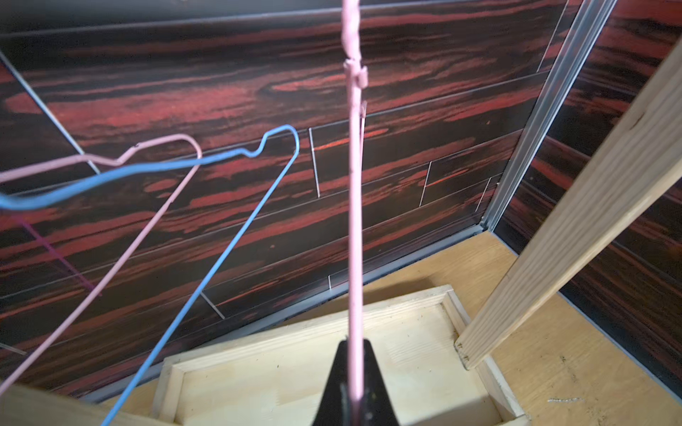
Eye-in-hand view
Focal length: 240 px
### which is nearer, the spot at pixel x=269, y=396 or the spot at pixel x=556, y=249
spot at pixel x=556, y=249

### which is nearer, the spot at pixel x=476, y=22 or the spot at pixel x=450, y=341
spot at pixel x=476, y=22

### which is nearer, the spot at pixel x=71, y=381 or the spot at pixel x=104, y=52
spot at pixel x=104, y=52

### Give me the depth of the spot at pixel x=484, y=103. Give it in centimeters. Number only.
41.1

